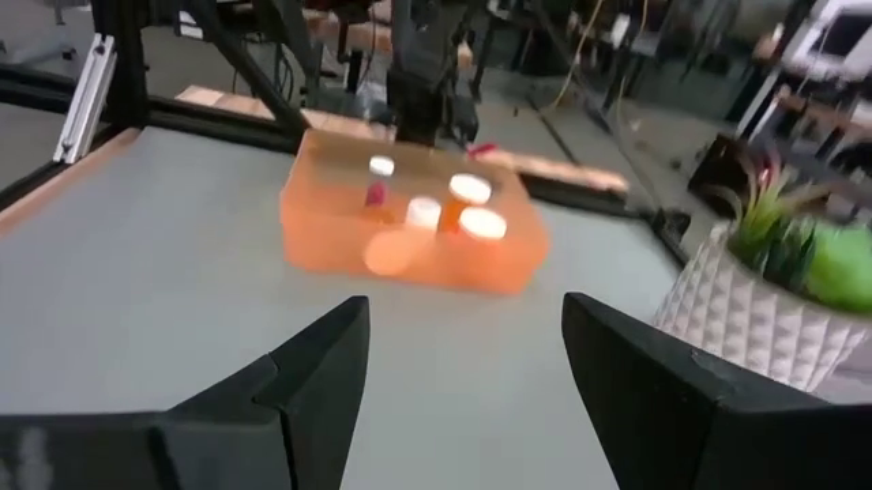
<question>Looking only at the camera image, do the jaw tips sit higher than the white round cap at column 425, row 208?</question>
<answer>No.</answer>
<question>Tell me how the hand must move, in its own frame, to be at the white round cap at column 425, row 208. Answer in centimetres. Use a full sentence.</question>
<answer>Go 1.9 cm to the left, 6.3 cm down and 30.9 cm forward.</answer>
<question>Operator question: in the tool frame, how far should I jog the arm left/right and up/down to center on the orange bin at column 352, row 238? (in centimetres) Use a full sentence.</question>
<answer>The gripper should go 8.2 cm to the left and 7.8 cm down.</answer>
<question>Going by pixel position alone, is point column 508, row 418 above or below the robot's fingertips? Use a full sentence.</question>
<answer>Point column 508, row 418 appears below the robot's fingertips in the picture.</answer>
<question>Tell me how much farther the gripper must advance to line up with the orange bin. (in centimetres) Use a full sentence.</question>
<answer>Ignoring sideways offset, the orange bin is ahead of the fingertips along the tool axis by 26.6 cm.</answer>
